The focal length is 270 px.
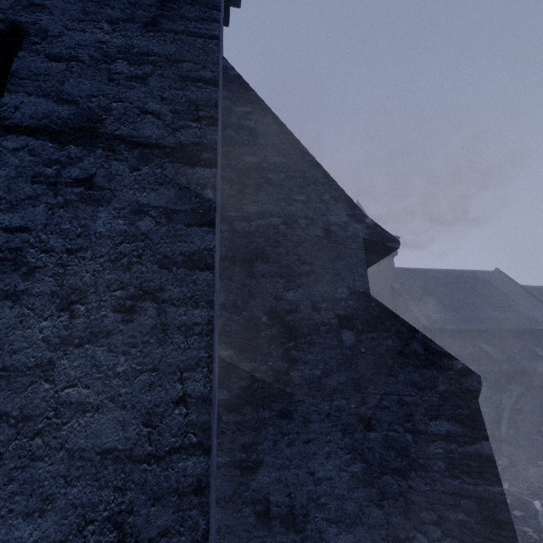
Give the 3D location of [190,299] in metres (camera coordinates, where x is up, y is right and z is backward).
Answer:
(-0.15, -0.45, -1.50)

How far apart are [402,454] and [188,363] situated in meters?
3.45

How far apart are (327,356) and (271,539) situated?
7.24 feet

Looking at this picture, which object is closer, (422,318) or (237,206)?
(237,206)

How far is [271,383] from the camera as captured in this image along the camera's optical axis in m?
3.73

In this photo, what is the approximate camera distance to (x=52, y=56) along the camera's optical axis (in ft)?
6.10

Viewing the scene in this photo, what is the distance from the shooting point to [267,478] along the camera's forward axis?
337 cm

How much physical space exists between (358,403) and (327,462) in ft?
2.79

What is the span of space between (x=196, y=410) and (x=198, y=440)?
135 millimetres

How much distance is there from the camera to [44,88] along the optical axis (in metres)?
1.77

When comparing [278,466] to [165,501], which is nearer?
[165,501]

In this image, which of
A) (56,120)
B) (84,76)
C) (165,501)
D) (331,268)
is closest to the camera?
(165,501)

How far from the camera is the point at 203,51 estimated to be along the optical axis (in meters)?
2.12

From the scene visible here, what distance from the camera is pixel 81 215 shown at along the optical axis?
1.55m

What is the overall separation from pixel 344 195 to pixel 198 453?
15.1 feet

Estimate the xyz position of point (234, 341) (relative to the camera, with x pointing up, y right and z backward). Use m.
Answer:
(-0.99, -0.52, -3.82)

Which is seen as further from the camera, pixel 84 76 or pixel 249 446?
pixel 249 446

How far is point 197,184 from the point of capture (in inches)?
68.5

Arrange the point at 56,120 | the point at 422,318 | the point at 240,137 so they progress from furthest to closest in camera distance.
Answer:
the point at 422,318, the point at 240,137, the point at 56,120

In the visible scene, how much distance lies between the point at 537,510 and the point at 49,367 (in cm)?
1414

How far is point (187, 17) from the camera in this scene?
2.21m

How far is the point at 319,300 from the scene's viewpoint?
4.21 metres

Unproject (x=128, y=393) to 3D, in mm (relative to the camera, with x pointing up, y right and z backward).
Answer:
(-589, -692, -1313)
